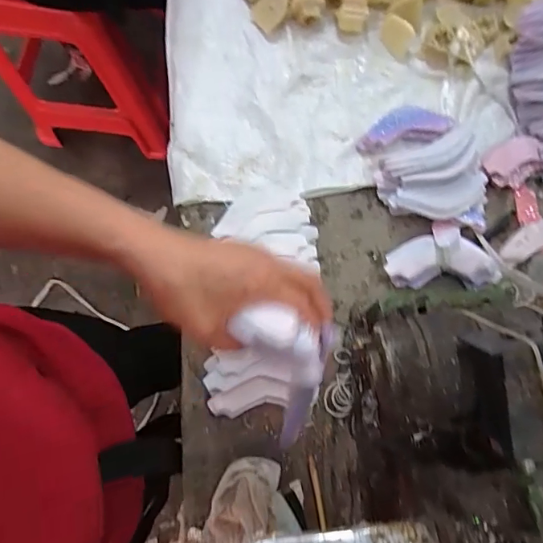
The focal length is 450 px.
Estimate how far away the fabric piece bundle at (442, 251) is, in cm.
53.5
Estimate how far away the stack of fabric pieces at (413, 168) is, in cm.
54.6
